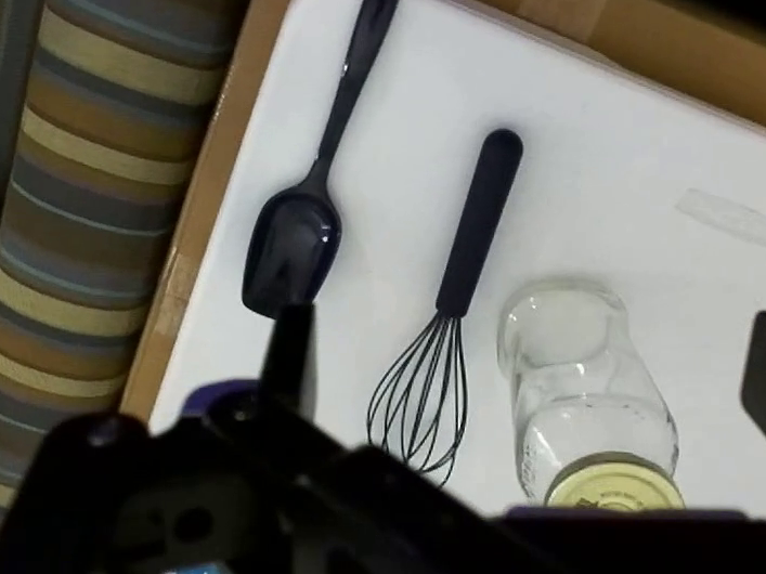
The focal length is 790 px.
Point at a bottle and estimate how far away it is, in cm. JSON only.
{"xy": [591, 392], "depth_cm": 44.9}
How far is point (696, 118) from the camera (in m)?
0.48
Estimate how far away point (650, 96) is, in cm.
47.3
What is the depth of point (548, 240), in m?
0.52
